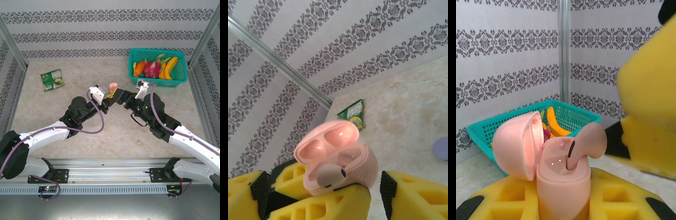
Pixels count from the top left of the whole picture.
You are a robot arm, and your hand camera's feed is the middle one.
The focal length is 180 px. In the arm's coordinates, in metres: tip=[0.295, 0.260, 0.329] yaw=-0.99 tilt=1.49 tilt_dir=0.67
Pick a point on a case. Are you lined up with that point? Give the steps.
Case: pixel (356, 167)
Spot straight below the gripper: (332, 184)
Error right in the image: about 0.011 m
Error up in the image: about 0.011 m
Image right, in the arm's axes = (cos(yaw), sin(yaw)) = (cos(-0.99), sin(-0.99)) = (0.549, -0.836)
Image up, in the arm's axes = (-sin(yaw), cos(yaw)) = (0.836, 0.549)
Move = error right * image right + error up * image up = 0.011 * (0.549, -0.836) + 0.011 * (0.836, 0.549) = (0.015, -0.003) m
Goal = tip + move = (0.295, 0.260) + (0.015, -0.003) = (0.310, 0.257) m
Distance to move = sqrt(0.015^2 + (-0.003)^2) = 0.015 m
Lined up (within 0.02 m)? 0.015 < 0.02, so yes
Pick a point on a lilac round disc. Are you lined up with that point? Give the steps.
Lilac round disc: pixel (446, 149)
Spot straight below the gripper: (332, 184)
Error right in the image: about 0.042 m
Error up in the image: about 0.195 m
Image right, in the arm's axes = (cos(yaw), sin(yaw)) = (cos(-0.99), sin(-0.99)) = (0.549, -0.836)
Image up, in the arm's axes = (-sin(yaw), cos(yaw)) = (0.836, 0.549)
Move = error right * image right + error up * image up = 0.042 * (0.549, -0.836) + 0.195 * (0.836, 0.549) = (0.186, 0.072) m
Goal = tip + move = (0.295, 0.260) + (0.186, 0.072) = (0.481, 0.332) m
Distance to move = sqrt(0.186^2 + 0.072^2) = 0.199 m
Lined up (within 0.02 m)? 0.199 >= 0.02, so no
